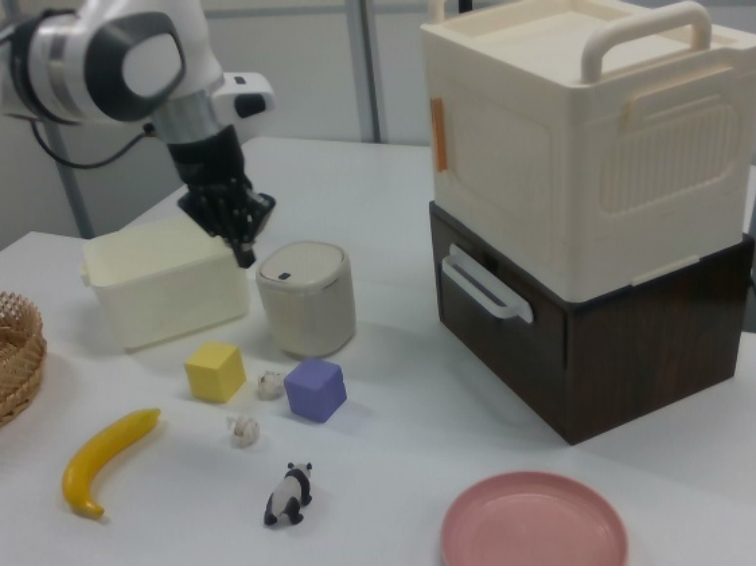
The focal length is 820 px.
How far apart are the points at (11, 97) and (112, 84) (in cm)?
11.9
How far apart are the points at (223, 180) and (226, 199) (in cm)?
3.0
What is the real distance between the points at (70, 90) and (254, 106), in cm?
19.4
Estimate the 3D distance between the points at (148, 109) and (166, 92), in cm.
2.4
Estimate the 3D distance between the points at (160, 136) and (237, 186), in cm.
9.5
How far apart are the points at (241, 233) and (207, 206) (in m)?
0.049
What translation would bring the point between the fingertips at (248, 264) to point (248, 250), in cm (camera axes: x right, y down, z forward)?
0.3, -1.4, -2.6
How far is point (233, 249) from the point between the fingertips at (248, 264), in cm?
3.1
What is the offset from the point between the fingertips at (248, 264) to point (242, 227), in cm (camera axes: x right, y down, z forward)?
-0.3, -4.0, -2.8
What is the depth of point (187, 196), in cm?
94.8
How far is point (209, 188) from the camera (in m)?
0.911
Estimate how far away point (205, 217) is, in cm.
95.3
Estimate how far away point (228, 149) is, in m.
0.866
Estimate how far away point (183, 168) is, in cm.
87.0
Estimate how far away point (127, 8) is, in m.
0.731
